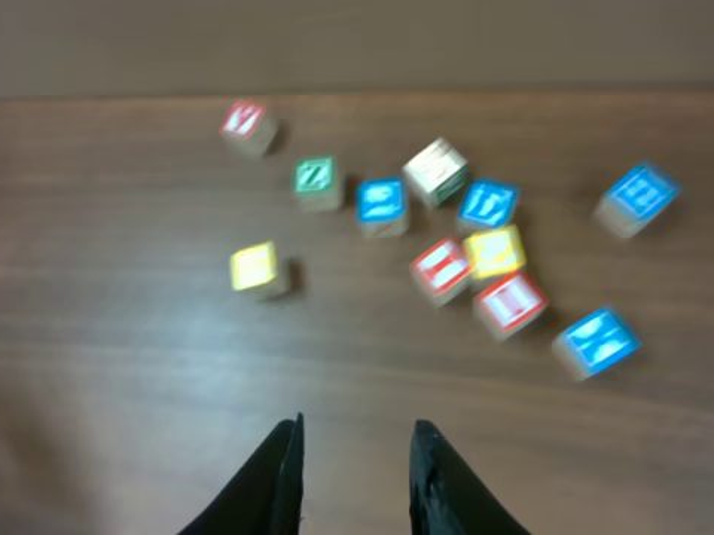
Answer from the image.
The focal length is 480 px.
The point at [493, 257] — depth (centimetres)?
Around 31.5 centimeters.
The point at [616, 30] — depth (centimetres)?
Around 32.3 centimeters.
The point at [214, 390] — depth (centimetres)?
Around 35.8 centimeters.
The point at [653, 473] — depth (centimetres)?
Around 28.2 centimeters.
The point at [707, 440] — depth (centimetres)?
Around 28.2 centimeters.
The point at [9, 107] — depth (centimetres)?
Around 51.2 centimeters.
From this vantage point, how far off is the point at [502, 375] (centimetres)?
Around 31.8 centimeters.
